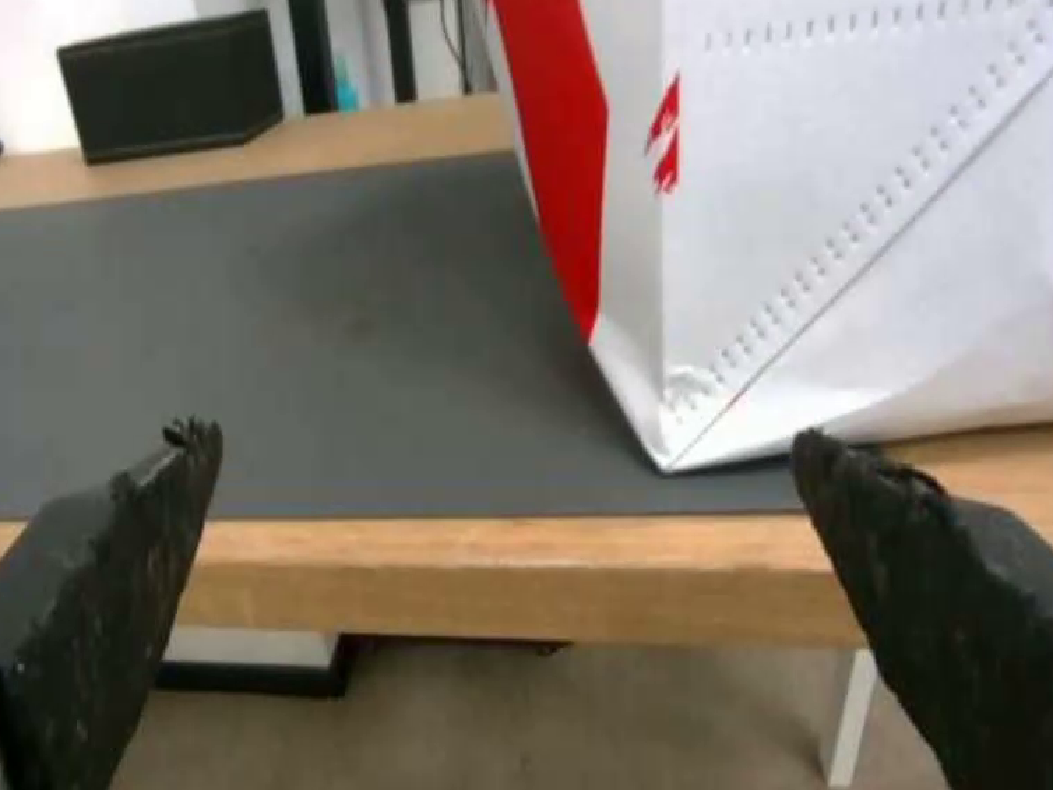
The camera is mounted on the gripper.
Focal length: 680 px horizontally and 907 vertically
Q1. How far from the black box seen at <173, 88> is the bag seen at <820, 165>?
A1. 28 in

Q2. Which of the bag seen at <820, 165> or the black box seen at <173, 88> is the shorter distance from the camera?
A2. the bag

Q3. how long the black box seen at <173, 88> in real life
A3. 9 in

